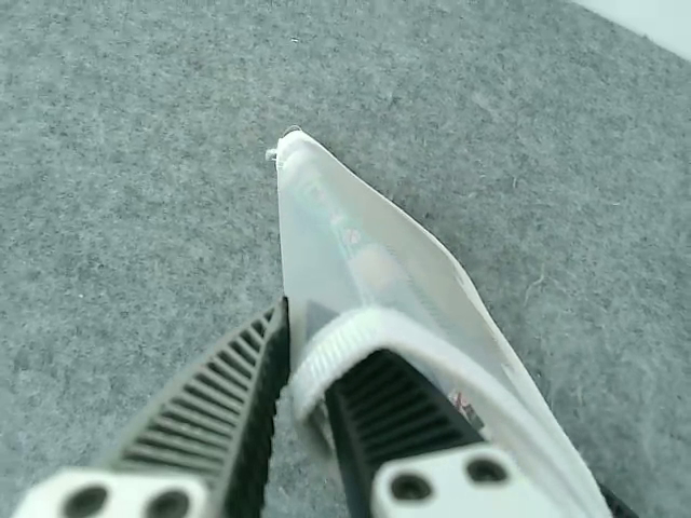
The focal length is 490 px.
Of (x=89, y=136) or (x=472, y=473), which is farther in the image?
(x=89, y=136)

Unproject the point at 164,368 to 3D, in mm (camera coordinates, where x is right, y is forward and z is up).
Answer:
(-97, 261, -57)

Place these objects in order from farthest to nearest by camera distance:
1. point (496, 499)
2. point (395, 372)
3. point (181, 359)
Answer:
1. point (181, 359)
2. point (395, 372)
3. point (496, 499)

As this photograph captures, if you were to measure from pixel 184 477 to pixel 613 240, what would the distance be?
1.055 ft

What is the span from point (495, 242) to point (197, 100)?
0.207m

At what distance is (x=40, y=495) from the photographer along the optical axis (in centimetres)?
7.0

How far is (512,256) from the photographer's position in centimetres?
30.7

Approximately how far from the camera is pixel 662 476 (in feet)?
0.931

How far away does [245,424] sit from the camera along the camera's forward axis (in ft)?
0.298

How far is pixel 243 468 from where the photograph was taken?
0.283 feet

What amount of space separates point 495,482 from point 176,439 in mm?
54

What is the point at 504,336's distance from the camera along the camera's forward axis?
29.1 cm

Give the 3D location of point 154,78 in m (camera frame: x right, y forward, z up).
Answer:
(-0.118, 0.303, 0.114)

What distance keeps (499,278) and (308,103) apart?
166 millimetres

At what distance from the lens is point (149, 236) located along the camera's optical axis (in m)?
0.278

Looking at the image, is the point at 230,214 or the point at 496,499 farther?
the point at 230,214

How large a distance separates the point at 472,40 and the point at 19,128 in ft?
0.975

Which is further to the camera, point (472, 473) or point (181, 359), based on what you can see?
point (181, 359)

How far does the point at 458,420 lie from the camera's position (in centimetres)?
8.9

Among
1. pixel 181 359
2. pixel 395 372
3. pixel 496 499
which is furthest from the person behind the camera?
pixel 181 359

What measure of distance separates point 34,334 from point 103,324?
34 millimetres

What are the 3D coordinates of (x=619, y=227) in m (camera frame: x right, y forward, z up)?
(0.182, 0.325, 0.023)

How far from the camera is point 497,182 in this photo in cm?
32.3
